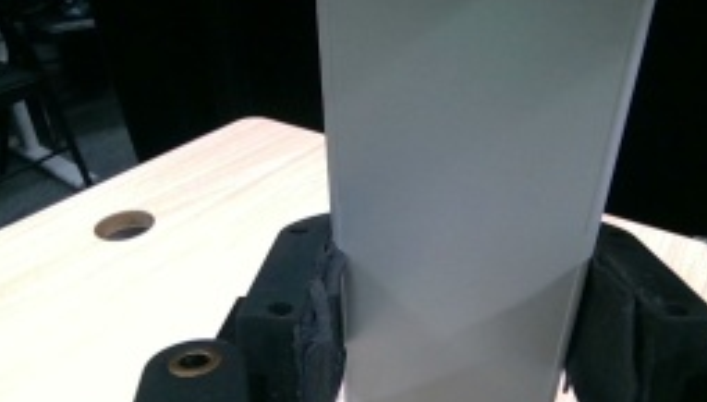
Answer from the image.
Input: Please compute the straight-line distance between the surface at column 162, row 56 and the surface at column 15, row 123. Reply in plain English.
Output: Straight-line distance, the surface at column 162, row 56 to the surface at column 15, row 123: 0.721 m.
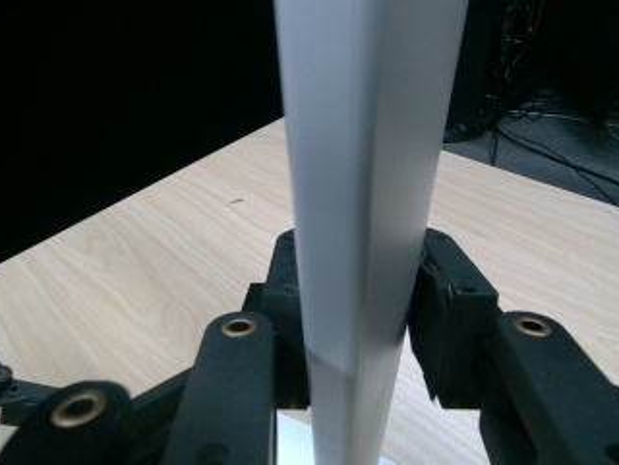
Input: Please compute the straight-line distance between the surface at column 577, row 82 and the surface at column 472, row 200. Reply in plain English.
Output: Straight-line distance, the surface at column 577, row 82 to the surface at column 472, row 200: 1.628 m.
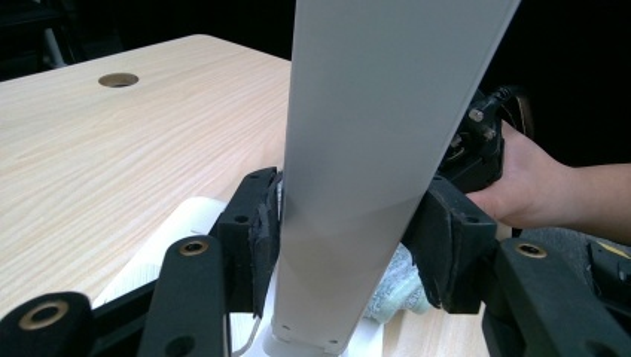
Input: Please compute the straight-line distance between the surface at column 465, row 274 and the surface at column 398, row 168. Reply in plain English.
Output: Straight-line distance, the surface at column 465, row 274 to the surface at column 398, row 168: 0.029 m.
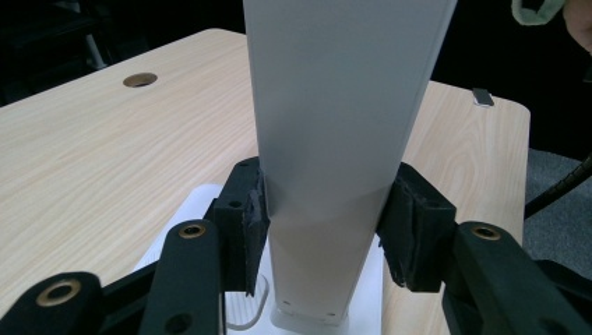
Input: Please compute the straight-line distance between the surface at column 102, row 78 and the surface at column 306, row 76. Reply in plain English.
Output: Straight-line distance, the surface at column 102, row 78 to the surface at column 306, row 76: 0.507 m.
